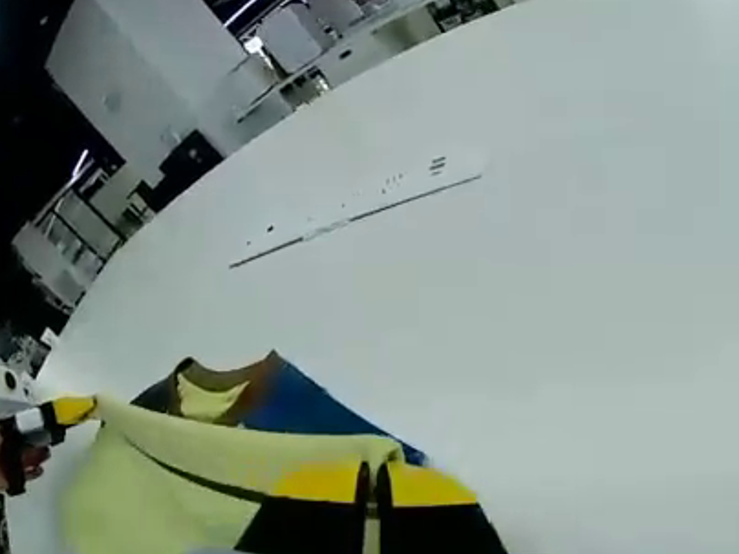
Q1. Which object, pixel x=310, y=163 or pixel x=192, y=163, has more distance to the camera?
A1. pixel x=192, y=163

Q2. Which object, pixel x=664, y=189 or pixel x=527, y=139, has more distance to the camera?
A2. pixel x=527, y=139

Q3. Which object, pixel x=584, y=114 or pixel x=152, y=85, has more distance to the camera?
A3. pixel x=152, y=85

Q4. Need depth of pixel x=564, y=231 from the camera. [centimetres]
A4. 18.2

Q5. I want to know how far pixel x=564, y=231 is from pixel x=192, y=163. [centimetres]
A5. 258.4

